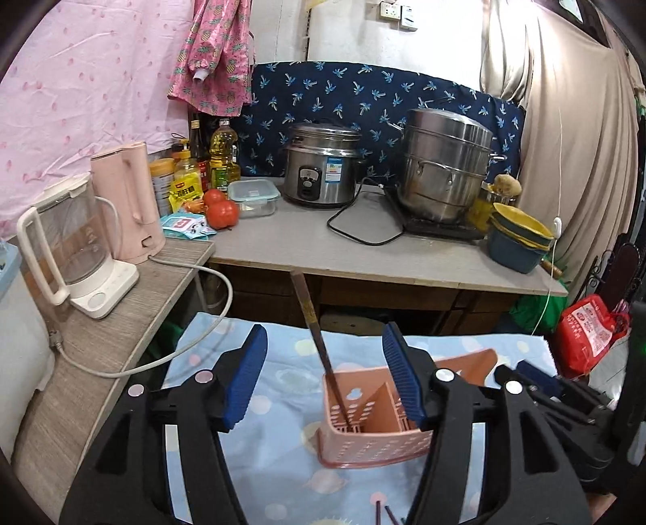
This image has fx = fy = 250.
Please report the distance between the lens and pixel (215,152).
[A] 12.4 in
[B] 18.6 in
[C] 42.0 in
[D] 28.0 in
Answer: [D]
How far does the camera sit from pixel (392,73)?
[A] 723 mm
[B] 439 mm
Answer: [A]
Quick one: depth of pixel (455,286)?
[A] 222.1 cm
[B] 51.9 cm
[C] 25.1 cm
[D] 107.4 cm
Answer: [B]
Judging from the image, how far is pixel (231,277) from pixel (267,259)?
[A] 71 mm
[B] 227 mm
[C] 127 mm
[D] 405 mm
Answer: [B]
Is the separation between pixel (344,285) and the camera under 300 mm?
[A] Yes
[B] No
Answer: [B]
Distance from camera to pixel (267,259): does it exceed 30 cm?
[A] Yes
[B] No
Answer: [A]
